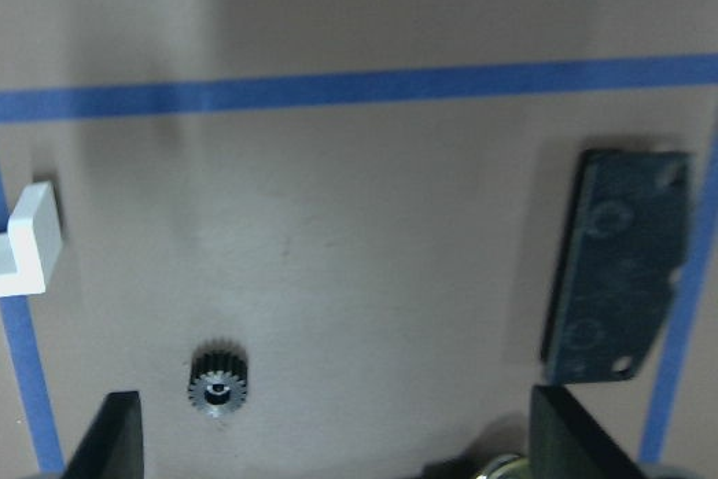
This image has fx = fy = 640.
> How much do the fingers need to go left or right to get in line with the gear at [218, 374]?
Probably 1.4 in left.
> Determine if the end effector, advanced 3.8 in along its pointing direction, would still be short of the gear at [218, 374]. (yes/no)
No
